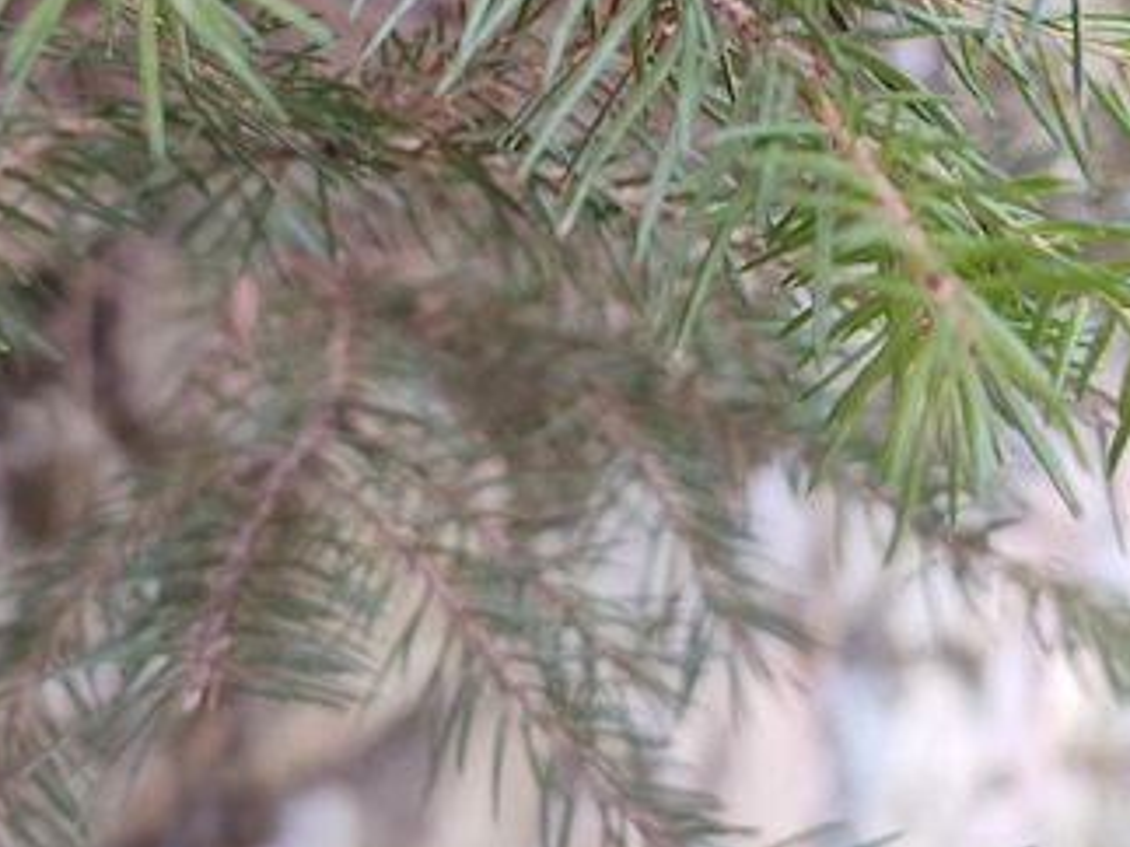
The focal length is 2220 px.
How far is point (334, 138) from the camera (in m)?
0.346
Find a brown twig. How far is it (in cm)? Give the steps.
Location: (271, 509)
Edge pixels: (183, 705), (348, 288)
Apparent size = √((348 − 183)² + (705 − 288)²) = 448 px
Real size ≈ 8.3 cm
Distance from the camera = focal length × real size ÷ apparent size = 2220 × 8.3 ÷ 448 = 41.1 cm
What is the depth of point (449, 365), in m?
0.478
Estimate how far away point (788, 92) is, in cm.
29.6
